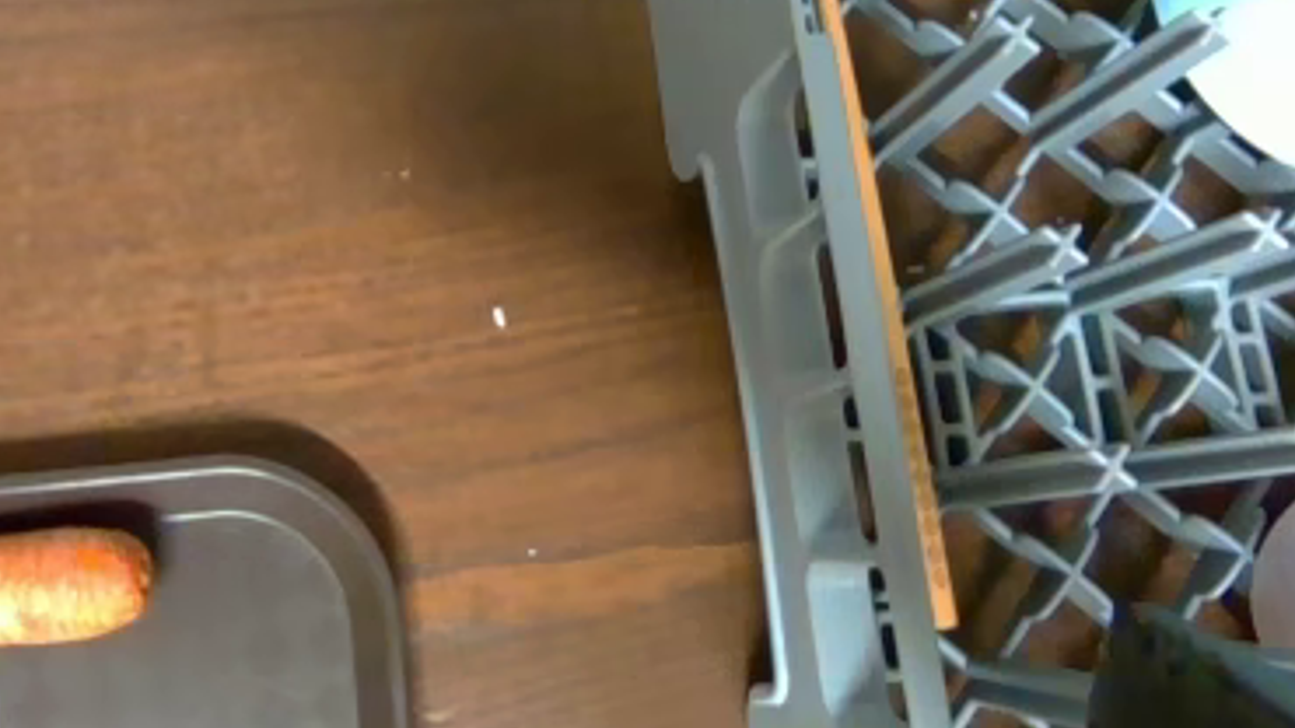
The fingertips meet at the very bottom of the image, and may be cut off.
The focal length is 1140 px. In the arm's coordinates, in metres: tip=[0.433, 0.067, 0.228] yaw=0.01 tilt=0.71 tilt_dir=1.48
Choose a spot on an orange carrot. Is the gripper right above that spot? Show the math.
Orange carrot: at (54, 582)
Going straight down, the gripper lands at: (445, 642)
Gap right in the picture ≈ -0.100 m
Gap up in the picture ≈ 0.015 m
Picture right, in the arm's axes = (cos(yaw), sin(yaw)) = (cos(0.01), sin(0.01)) = (1.000, 0.010)
Picture up, in the arm's axes = (-sin(yaw), cos(yaw)) = (-0.010, 1.000)
Move = gap right * picture right + gap up * picture up = -0.100 * (1.000, 0.010) + 0.015 * (-0.010, 1.000) = (-0.100, 0.014) m
Target = tip + move = (0.433, 0.067) + (-0.100, 0.014) = (0.333, 0.081) m
Distance to move = sqrt((-0.100)^2 + 0.014^2) = 0.101 m
Lined up (within 0.02 m)? 0.101 >= 0.02, so no
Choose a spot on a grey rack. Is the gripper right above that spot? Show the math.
Grey rack: at (1219, 334)
Going straight down, the gripper lands at: (445, 642)
Gap right in the picture ≈ 0.232 m
Gap up in the picture ≈ 0.090 m
Picture right, in the arm's axes = (cos(yaw), sin(yaw)) = (cos(0.01), sin(0.01)) = (1.000, 0.010)
Picture up, in the arm's axes = (-sin(yaw), cos(yaw)) = (-0.010, 1.000)
Move = gap right * picture right + gap up * picture up = 0.232 * (1.000, 0.010) + 0.090 * (-0.010, 1.000) = (0.231, 0.092) m
Target = tip + move = (0.433, 0.067) + (0.231, 0.092) = (0.664, 0.159) m
Distance to move = sqrt(0.231^2 + 0.092^2) = 0.249 m
Lined up (within 0.02 m)? 0.249 >= 0.02, so no
